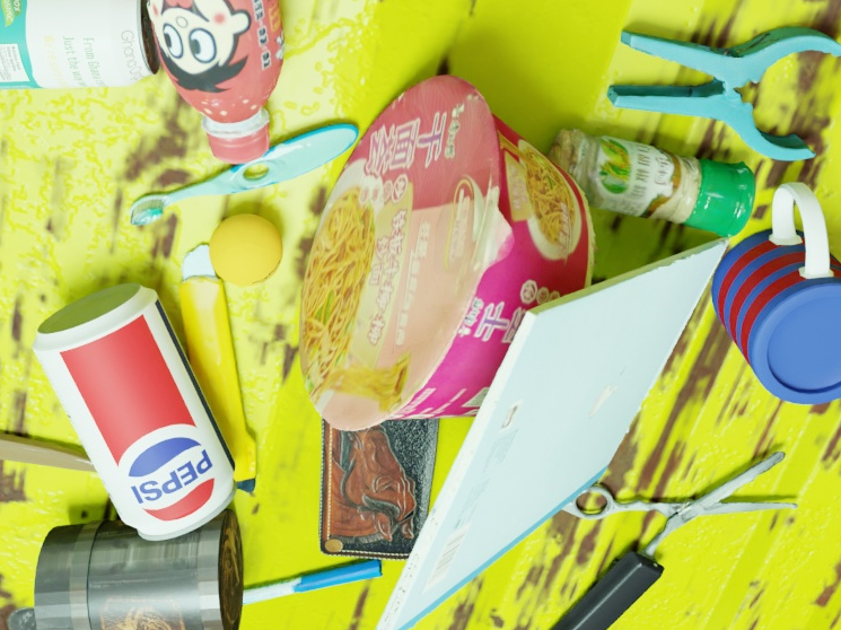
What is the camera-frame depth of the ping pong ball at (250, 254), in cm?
56.7
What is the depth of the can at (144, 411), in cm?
58.1
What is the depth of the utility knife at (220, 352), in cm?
61.3
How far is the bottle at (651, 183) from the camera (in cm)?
56.6
